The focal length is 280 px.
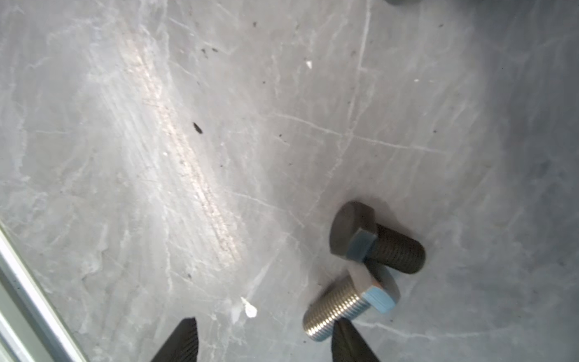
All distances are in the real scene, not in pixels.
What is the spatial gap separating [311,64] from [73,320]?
20.7 centimetres

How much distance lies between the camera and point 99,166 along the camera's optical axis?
0.465 feet

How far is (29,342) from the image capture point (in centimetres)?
18.7

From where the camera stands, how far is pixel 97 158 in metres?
0.141

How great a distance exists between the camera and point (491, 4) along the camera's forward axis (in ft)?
0.383

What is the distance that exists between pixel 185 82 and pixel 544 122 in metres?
0.160

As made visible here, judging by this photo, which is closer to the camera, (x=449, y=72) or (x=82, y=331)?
(x=449, y=72)

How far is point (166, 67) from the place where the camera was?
127 mm

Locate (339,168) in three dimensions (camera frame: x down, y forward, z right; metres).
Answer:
(-0.006, 0.137, 0.023)

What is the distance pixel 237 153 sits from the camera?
0.137 meters

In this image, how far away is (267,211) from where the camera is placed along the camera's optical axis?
5.68 inches

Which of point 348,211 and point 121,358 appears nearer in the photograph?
point 348,211

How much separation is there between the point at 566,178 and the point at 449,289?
2.71 inches

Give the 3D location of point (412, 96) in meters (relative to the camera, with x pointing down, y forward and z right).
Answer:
(-0.035, 0.127, 0.053)

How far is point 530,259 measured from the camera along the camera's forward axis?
0.477 feet

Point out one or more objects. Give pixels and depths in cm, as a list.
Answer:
- silver screw (337,307): 14.1 cm
- black screw (379,243): 12.7 cm

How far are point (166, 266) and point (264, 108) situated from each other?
102 mm
